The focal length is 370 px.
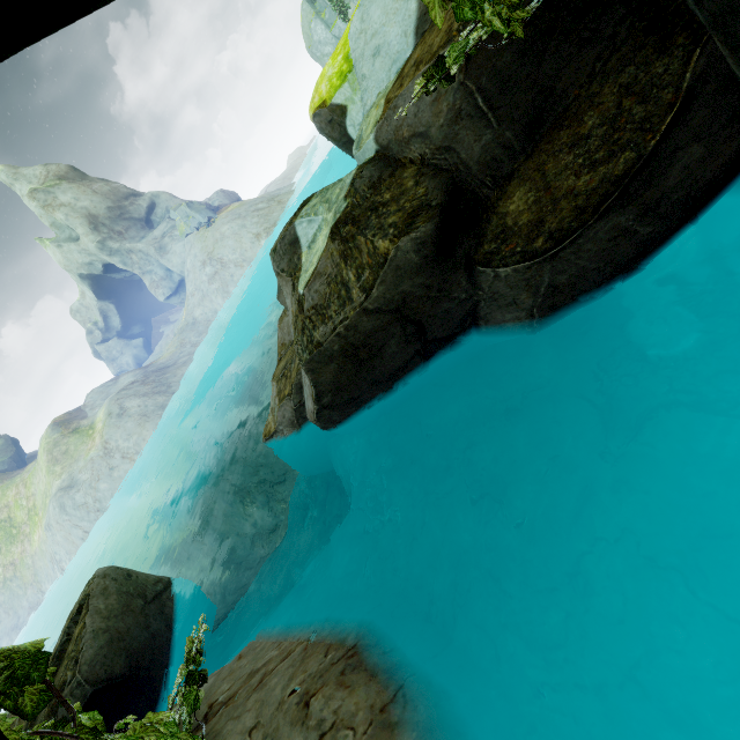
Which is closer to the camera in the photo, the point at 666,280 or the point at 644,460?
the point at 644,460

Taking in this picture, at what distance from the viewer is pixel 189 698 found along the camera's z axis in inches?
123

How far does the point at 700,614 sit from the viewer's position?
7.06 feet

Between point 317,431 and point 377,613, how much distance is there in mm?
3554

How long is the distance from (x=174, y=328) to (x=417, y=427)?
69273 mm

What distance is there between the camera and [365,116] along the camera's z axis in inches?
220

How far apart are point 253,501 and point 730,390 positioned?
25.9m

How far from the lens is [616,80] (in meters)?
2.93

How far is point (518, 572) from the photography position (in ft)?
9.90

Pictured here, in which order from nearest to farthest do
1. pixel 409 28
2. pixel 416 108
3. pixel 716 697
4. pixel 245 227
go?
pixel 716 697, pixel 416 108, pixel 409 28, pixel 245 227

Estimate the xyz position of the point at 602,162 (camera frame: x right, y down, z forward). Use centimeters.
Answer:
(179, -160, 284)

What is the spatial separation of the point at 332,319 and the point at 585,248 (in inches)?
105

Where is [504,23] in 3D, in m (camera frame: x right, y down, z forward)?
(0.94, -2.42, 2.59)

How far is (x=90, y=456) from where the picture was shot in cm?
3303

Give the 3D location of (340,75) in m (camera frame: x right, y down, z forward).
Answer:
(-0.55, -5.47, 6.88)

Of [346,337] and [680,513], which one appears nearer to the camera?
[680,513]

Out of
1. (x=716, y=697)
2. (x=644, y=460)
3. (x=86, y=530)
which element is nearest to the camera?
(x=716, y=697)

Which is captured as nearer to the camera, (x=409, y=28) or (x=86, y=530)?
(x=409, y=28)

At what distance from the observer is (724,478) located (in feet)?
7.68

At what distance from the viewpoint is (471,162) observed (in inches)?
152

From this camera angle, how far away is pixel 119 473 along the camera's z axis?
104ft

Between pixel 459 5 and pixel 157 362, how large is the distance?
4913 centimetres

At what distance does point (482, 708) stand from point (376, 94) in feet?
23.0
